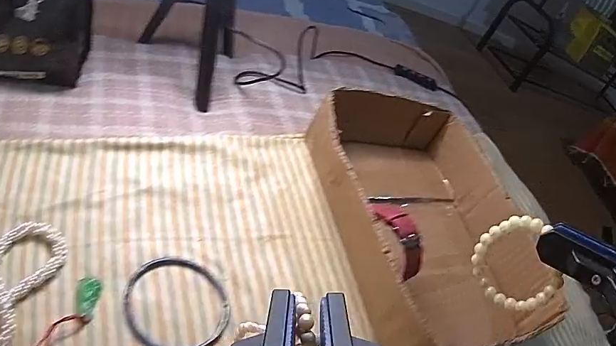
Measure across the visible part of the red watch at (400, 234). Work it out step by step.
Real size ≈ 5.7 cm
Endpoints: (387, 204), (417, 272)
Size in pixels = √((417 − 387)² + (272 − 204)²) = 74 px
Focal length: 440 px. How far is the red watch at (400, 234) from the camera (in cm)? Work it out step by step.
Distance from the camera = focal length × real size / size in pixels = 440 × 5.7 / 74 = 33.9 cm
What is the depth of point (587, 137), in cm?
153.9
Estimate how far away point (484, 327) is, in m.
0.36
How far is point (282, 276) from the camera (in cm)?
32.4
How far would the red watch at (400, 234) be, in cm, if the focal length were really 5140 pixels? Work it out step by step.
Distance from the camera = focal length × real size / size in pixels = 5140 × 5.7 / 74 = 395.9 cm
